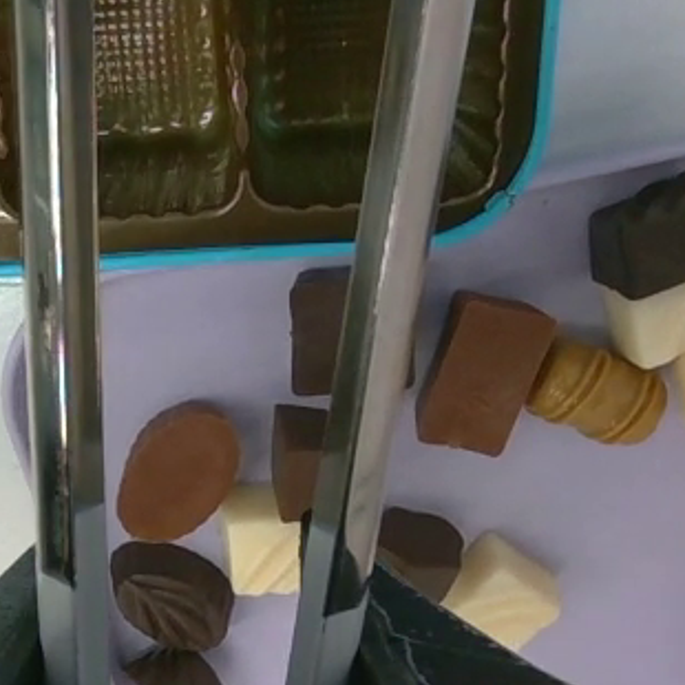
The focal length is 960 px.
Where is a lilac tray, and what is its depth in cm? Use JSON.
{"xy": [672, 546], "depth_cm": 25.4}
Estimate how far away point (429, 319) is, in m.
0.222
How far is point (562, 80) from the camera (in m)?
0.199
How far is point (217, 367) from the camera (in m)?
0.230
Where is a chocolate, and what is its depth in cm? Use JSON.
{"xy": [672, 233], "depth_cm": 19.0}
